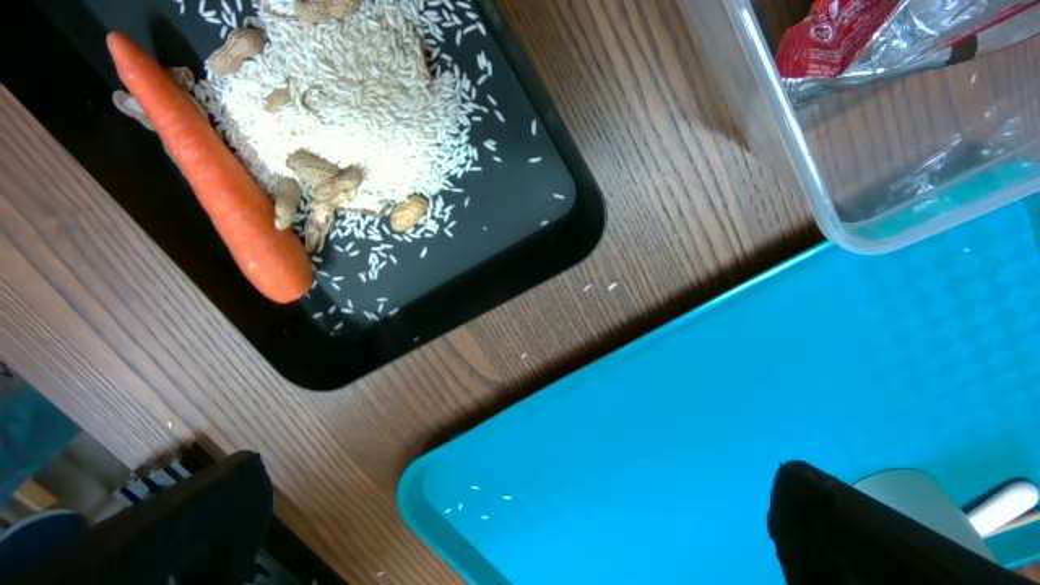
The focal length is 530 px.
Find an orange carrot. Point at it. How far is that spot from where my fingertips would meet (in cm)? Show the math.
Where the fingertips would meet: pixel (516, 480), depth ≈ 9.5 cm
Orange carrot: pixel (213, 171), depth ≈ 24.4 cm
Forward = object depth - fingertip depth = 24.4 - 9.5 = 14.9 cm
Right of the fingertips ≈ -14.2 cm
Down from the fingertips ≈ -9.1 cm
Distance = sqrt(forward^2 + right^2 + down^2) = sqrt(14.9^2 + (-14.2)^2 + (-9.1)^2) = 22.5 cm
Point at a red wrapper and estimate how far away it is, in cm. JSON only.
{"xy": [837, 33], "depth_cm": 19.6}
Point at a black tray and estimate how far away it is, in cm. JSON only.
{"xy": [537, 194], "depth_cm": 26.9}
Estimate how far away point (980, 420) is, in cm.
32.7
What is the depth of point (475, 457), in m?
0.346
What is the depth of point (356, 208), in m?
0.267
